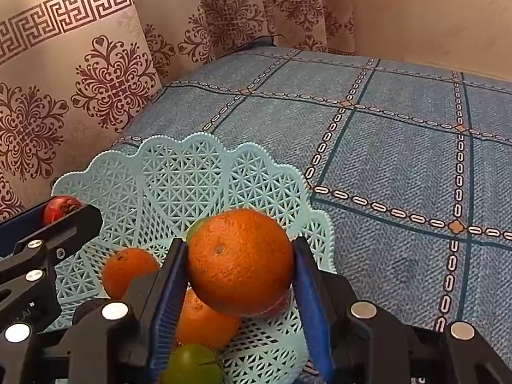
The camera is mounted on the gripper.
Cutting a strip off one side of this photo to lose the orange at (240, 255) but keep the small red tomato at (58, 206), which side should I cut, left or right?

right

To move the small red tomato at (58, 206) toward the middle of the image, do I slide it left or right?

right

